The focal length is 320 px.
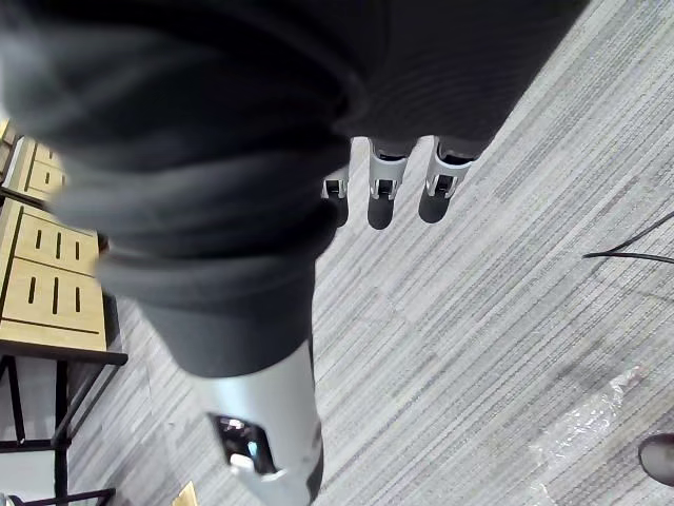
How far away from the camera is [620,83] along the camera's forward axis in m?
0.545

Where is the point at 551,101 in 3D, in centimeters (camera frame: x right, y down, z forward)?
(43.3, -31.8, 61.5)

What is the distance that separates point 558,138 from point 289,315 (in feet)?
2.374

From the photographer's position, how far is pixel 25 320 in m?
1.368

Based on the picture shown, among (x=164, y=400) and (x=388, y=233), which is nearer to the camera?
(x=388, y=233)

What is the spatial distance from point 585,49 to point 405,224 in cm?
46.6

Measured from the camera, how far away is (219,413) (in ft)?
0.249

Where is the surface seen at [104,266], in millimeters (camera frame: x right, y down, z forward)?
(-43, 0, 61)

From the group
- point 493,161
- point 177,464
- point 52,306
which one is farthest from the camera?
point 52,306

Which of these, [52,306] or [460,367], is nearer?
[460,367]

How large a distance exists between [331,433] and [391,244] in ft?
1.523

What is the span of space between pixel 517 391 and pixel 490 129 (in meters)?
0.578

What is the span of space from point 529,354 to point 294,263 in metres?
0.605

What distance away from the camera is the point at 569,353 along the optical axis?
0.505 m

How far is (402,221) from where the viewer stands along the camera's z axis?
756 mm

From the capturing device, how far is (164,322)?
0.065 metres

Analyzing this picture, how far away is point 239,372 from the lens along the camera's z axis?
71 millimetres

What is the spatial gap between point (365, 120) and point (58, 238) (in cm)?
237.0

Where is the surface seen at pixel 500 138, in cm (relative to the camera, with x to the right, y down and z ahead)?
(35.8, -26.4, 66.1)

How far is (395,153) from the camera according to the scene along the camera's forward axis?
13.9 centimetres

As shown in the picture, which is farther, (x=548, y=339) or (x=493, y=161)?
(x=493, y=161)

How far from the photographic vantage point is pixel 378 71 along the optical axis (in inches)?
2.40

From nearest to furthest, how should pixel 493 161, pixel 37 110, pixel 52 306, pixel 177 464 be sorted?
1. pixel 37 110
2. pixel 493 161
3. pixel 177 464
4. pixel 52 306
